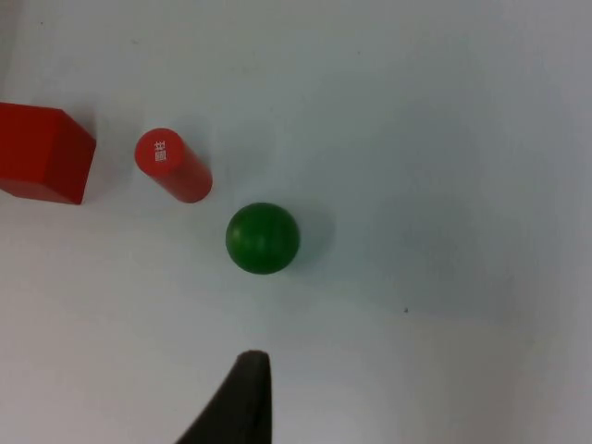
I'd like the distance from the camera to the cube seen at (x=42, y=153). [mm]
337
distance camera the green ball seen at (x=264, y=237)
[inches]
12.6
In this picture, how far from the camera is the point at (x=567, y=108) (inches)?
14.2
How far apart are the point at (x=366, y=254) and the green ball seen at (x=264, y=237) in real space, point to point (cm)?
7.0
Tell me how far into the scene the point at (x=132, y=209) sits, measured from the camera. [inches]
14.8
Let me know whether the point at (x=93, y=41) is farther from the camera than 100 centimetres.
no
